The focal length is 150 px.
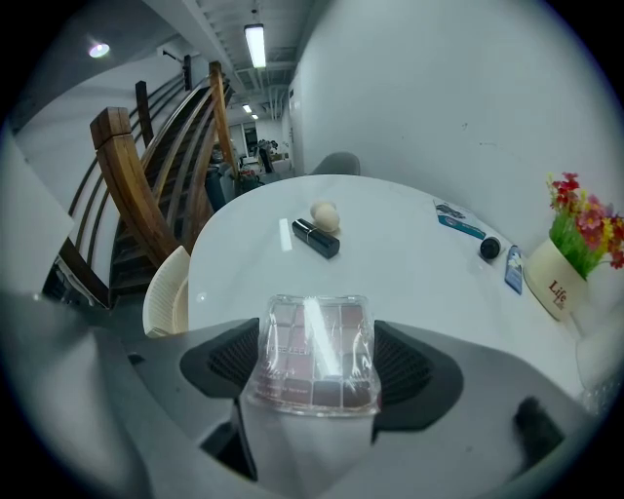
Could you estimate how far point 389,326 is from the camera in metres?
0.075

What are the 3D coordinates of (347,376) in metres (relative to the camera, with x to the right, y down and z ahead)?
(0.019, 0.080, 0.073)

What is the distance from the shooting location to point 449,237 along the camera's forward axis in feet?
0.660

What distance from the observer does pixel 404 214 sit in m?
0.255

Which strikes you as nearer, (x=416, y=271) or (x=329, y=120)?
(x=416, y=271)

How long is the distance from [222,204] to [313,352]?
7.265 ft

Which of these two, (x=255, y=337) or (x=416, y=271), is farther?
(x=416, y=271)

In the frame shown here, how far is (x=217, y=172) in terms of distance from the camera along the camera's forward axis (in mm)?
1531

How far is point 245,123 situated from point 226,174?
3071mm

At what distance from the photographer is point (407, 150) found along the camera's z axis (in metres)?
0.425

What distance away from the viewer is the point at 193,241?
3.693 feet

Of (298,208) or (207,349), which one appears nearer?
(207,349)

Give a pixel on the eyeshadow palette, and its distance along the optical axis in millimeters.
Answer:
(312, 354), 84 millimeters

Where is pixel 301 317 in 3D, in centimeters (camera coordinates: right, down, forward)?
(-1.1, 5.0, 10.0)

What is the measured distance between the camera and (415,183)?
0.435 m

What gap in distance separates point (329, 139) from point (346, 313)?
4.483 feet

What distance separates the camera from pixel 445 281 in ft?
0.459

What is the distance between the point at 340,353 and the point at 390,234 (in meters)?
0.182
